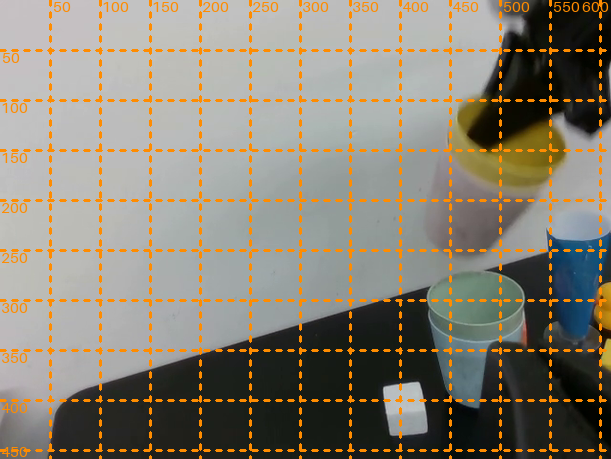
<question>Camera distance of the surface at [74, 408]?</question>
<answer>Around 62.9 cm</answer>
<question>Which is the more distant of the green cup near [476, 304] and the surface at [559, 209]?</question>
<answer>The surface at [559, 209]</answer>
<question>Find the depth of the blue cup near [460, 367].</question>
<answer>Around 49.9 cm</answer>
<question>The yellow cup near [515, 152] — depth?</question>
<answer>Around 37.5 cm</answer>
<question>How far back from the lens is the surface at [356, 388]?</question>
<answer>Around 57.7 cm</answer>
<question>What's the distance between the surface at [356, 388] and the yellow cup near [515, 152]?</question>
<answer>Around 30.0 cm</answer>
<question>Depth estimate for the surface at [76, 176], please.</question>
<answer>Around 54.7 cm</answer>
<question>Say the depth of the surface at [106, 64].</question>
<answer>Around 51.2 cm</answer>
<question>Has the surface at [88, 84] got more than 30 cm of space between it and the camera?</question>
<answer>Yes</answer>
